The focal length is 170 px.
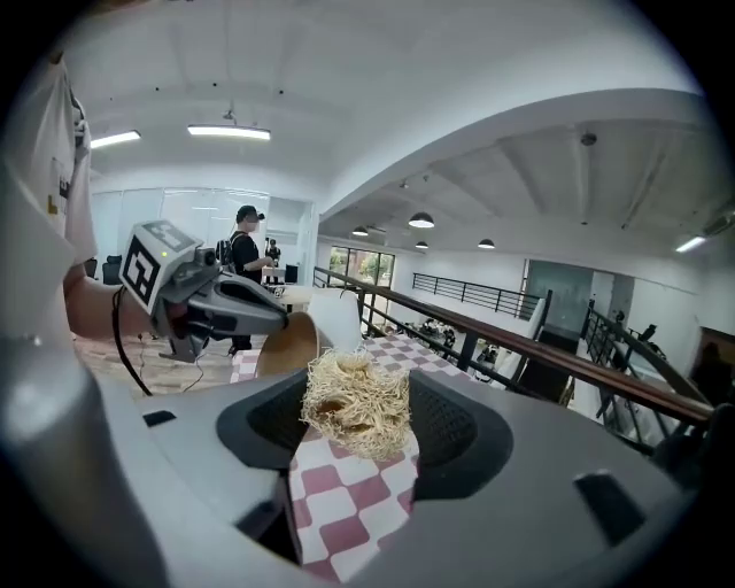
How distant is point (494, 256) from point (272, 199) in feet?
23.748

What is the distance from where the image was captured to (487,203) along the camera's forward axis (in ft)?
13.907

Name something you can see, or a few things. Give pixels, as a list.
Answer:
- scrubber (354, 401)
- dark cap (247, 211)
- tilted bowl (288, 346)

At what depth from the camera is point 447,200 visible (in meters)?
4.666

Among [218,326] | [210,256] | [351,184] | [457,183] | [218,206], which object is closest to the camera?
[218,326]

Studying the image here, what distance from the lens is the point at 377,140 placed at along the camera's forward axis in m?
1.672

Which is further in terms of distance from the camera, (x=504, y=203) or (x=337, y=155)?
(x=504, y=203)

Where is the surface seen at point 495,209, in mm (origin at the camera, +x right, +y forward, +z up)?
(4122, 4407, 2466)

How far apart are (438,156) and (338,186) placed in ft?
6.783

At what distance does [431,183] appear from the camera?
3894 mm

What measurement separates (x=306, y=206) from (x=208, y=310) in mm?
4261

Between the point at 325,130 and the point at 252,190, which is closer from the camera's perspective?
the point at 325,130

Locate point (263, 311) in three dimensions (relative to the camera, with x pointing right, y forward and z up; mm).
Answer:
(-107, 169, -25)

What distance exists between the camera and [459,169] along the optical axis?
309.7 cm

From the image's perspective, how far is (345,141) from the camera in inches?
100.35

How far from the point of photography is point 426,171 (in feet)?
11.382

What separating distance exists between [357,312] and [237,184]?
3.800 meters

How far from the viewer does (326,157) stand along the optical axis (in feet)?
10.474
